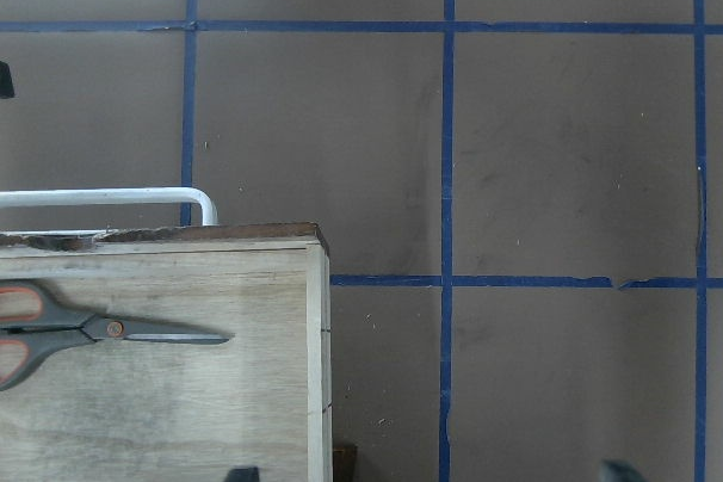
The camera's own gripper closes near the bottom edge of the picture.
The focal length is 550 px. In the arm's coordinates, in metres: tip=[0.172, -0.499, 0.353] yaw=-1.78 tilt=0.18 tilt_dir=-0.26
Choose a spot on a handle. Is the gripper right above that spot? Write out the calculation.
Handle: pixel (19, 198)
Spot straight below the gripper: (398, 369)
Error right in the image ≈ -0.263 m
Error up in the image ≈ 0.133 m
Image right, in the arm's axes = (cos(yaw), sin(yaw)) = (cos(-1.78), sin(-1.78)) = (-0.208, -0.978)
Image up, in the arm's axes = (-sin(yaw), cos(yaw)) = (0.978, -0.208)
Move = error right × image right + error up × image up = -0.263 × (-0.208, -0.978) + 0.133 × (0.978, -0.208) = (0.185, 0.230) m
New position = tip + move = (0.172, -0.499) + (0.185, 0.230) = (0.357, -0.269) m
Length of the move = √(0.185² + 0.230²) = 0.295 m
Lined up (within 0.02 m)? 0.295 ≥ 0.02, so no
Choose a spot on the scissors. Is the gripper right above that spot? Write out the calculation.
Scissors: pixel (45, 328)
Spot straight below the gripper: (398, 369)
Error right in the image ≈ -0.254 m
Error up in the image ≈ 0.043 m
Image right, in the arm's axes = (cos(yaw), sin(yaw)) = (cos(-1.78), sin(-1.78)) = (-0.208, -0.978)
Image up, in the arm's axes = (-sin(yaw), cos(yaw)) = (0.978, -0.208)
Move = error right × image right + error up × image up = -0.254 × (-0.208, -0.978) + 0.043 × (0.978, -0.208) = (0.095, 0.239) m
New position = tip + move = (0.172, -0.499) + (0.095, 0.239) = (0.267, -0.260) m
Length of the move = √(0.095² + 0.239²) = 0.257 m
Lined up (within 0.02 m)? 0.257 ≥ 0.02, so no
